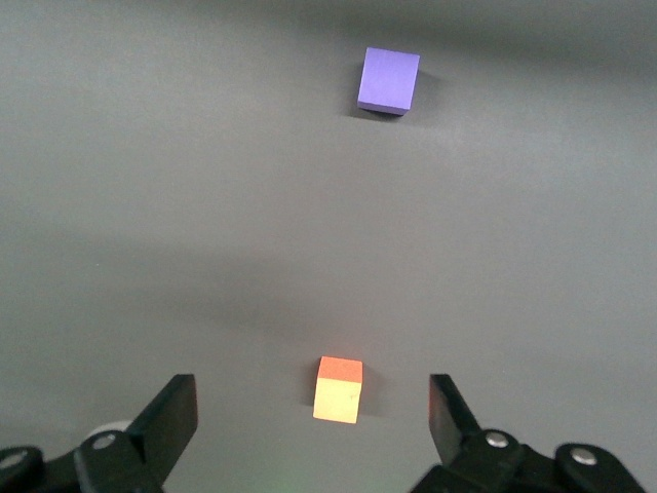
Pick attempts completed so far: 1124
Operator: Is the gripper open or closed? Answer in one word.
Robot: Open
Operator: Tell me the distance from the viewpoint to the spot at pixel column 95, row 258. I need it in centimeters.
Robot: 58.3 centimeters
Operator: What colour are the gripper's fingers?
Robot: Black
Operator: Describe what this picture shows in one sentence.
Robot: Two small blocks, one purple and one orange and yellow, sit apart on a plain grey surface, with a black gripper's fingers at the bottom of the view.
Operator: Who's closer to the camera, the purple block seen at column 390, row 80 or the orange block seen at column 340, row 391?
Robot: the purple block
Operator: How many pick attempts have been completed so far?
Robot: 1124 pick attempts have been completed so far.
